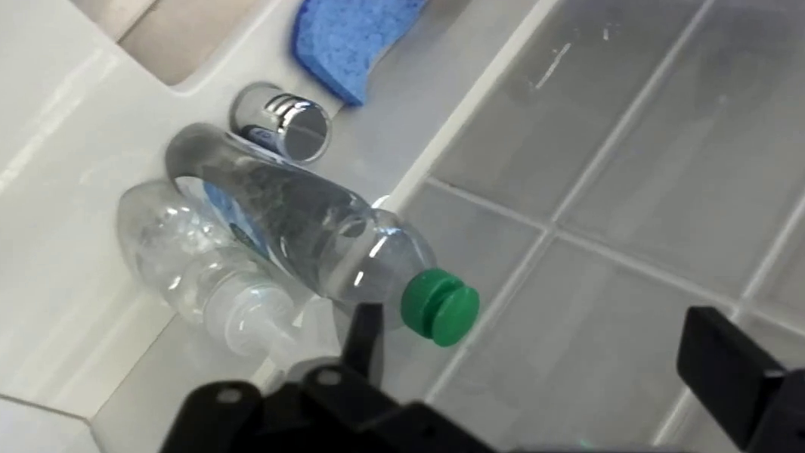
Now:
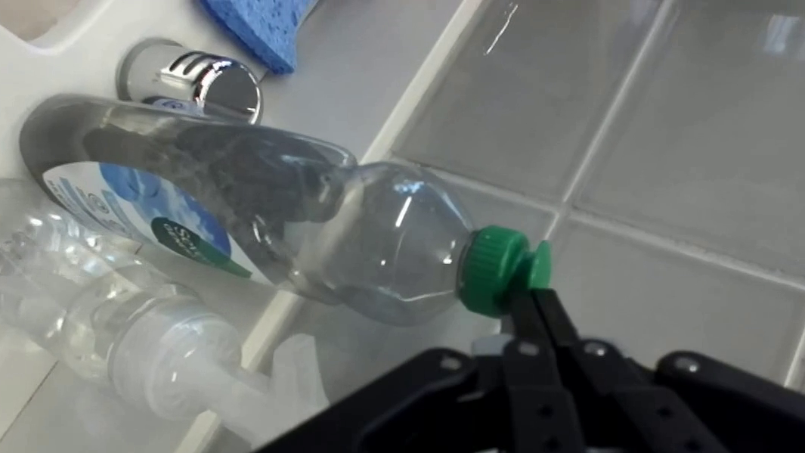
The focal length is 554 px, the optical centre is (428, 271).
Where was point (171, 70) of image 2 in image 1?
[266, 108]
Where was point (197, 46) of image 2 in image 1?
[290, 87]
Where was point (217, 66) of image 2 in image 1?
[298, 105]
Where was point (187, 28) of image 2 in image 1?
[284, 72]
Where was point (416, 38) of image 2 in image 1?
[461, 79]
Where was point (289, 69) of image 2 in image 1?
[360, 103]
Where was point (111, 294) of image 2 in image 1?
[212, 265]
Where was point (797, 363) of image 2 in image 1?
hidden
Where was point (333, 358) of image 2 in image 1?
hidden
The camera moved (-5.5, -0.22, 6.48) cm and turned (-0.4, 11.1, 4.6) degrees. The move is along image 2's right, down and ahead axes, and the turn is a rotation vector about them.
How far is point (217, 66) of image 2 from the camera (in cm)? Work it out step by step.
Match in image 1: (298, 105)
Lens distortion: small
Without the rotation = (298, 105) rotated by (0.4, -11.1, -4.6) degrees = (163, 105)
Parallax in x = 163 - 217 = -54 px
Pixels from centre = 163 - 428 = -265 px
Depth = (focal length * move right - pixels from centre * move ahead) / parallax = (554 * (-5.5) - (-265) * 6.48) / (-54) = (-3047 - (-1717.2)) / (-54) = -1329.8 / (-54) = 24.6 cm
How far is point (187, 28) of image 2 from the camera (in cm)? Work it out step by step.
Match in image 1: (284, 72)
Lens distortion: small
Without the rotation = (284, 72) rotated by (0.4, -11.1, -4.6) degrees = (144, 70)
Parallax in x = 144 - 187 = -43 px
Pixels from centre = 144 - 428 = -284 px
Depth = (focal length * move right - pixels from centre * move ahead) / parallax = (554 * (-5.5) - (-284) * 6.48) / (-43) = (-3047 - (-1840.32)) / (-43) = -1206.68 / (-43) = 28.1 cm
